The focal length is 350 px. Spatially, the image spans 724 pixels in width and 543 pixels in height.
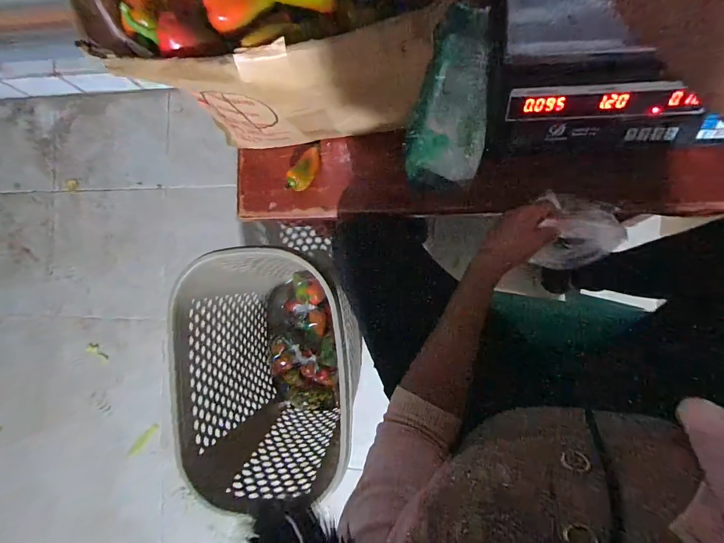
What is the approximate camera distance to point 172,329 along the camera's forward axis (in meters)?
0.603

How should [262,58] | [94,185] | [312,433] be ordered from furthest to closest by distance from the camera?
1. [94,185]
2. [312,433]
3. [262,58]

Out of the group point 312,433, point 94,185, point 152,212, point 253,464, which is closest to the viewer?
point 253,464

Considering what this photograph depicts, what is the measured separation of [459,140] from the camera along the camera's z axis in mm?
516

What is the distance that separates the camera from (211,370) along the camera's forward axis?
71.0 cm

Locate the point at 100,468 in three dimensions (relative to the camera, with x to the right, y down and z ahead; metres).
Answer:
(-0.851, 0.642, 1.138)

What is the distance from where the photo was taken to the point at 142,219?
1.125 metres

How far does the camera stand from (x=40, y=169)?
3.746 ft

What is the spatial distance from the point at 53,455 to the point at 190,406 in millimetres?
840

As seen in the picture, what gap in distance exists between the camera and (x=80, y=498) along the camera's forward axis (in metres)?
1.112

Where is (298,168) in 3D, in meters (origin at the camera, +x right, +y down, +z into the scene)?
(-0.096, -0.156, 0.531)

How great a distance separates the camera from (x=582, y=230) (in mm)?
480

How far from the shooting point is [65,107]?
1.093m

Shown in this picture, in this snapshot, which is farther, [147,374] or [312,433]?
[147,374]

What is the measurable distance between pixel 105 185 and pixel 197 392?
0.748m

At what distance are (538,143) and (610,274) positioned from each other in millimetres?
409

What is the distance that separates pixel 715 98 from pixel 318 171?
1.473 feet

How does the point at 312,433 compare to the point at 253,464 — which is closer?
the point at 253,464

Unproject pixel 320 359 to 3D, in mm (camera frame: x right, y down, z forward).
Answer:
(-108, 229, 914)

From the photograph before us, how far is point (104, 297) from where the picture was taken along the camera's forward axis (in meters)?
1.105

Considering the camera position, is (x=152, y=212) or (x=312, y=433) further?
(x=152, y=212)

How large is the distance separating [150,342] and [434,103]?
117.9cm

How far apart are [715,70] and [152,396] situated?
1.502 meters
